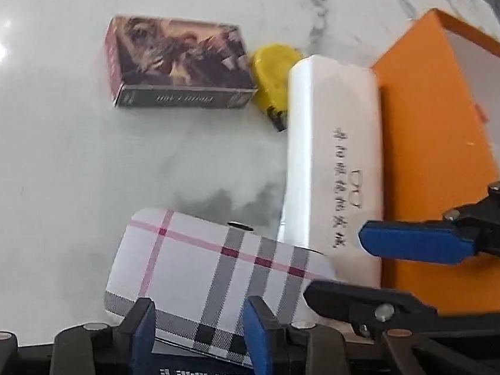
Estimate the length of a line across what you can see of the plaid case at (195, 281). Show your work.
True span ≈ 9.8 cm
Edges: (115, 255), (312, 320)
Apparent span = √((312 - 115)² + (320 - 255)²) = 207 px
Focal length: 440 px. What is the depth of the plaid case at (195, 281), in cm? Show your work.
Distance from the camera = focal length · true span / apparent span = 440 · 9.8 / 207 = 20.8 cm
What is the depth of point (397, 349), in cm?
8.6
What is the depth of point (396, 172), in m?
0.257
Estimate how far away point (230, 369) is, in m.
0.194
